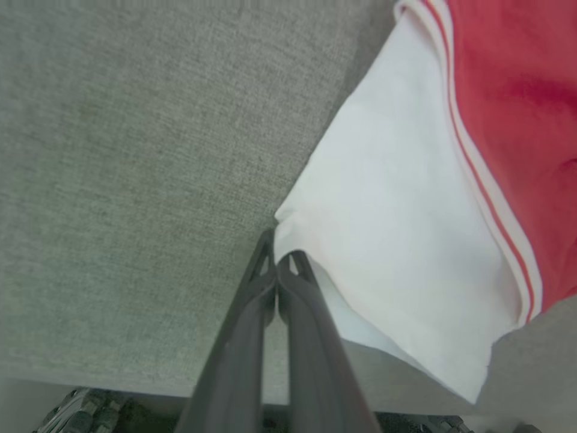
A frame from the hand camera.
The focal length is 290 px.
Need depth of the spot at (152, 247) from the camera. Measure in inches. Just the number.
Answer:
3.8
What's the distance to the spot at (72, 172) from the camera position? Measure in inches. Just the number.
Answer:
3.3
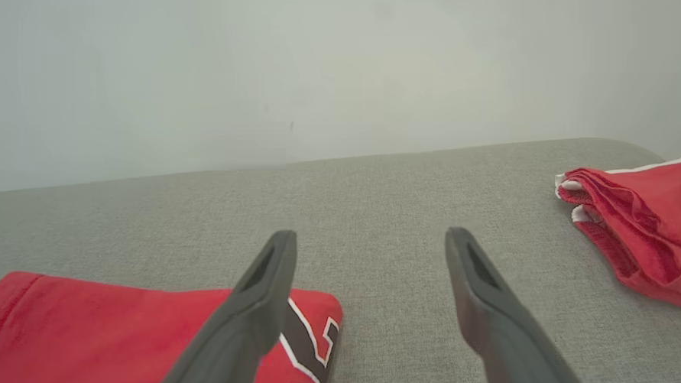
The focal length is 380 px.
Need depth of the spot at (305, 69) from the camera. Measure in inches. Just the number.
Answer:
23.7
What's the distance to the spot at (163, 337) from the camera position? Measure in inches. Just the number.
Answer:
8.4
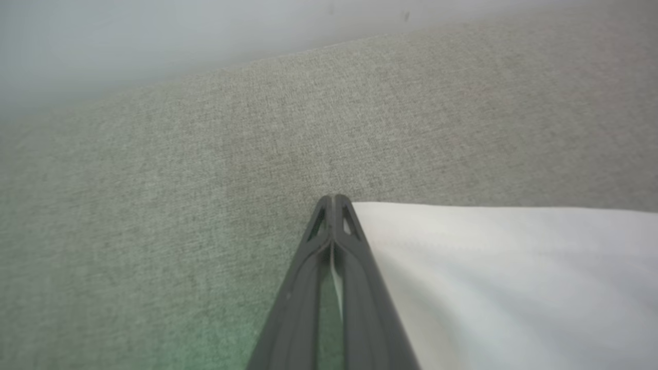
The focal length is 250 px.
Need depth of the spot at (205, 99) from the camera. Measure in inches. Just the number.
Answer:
5.0
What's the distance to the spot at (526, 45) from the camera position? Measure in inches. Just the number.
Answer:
5.5
